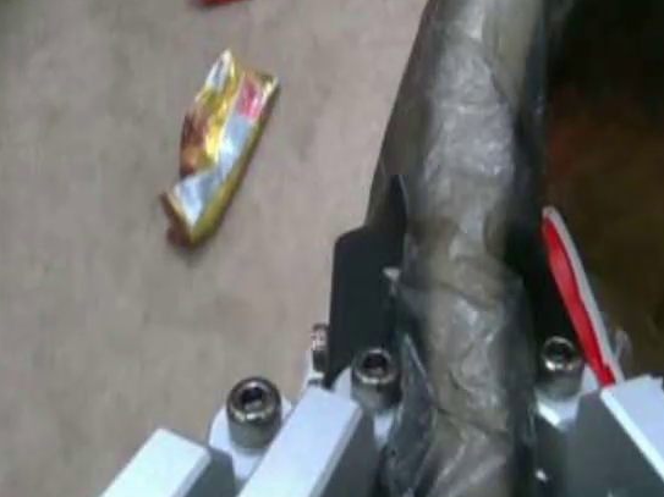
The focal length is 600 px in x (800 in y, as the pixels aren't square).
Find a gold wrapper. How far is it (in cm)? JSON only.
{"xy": [225, 121], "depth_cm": 60.8}
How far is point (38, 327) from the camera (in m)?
0.502
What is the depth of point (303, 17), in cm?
72.9
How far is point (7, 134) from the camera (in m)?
0.613
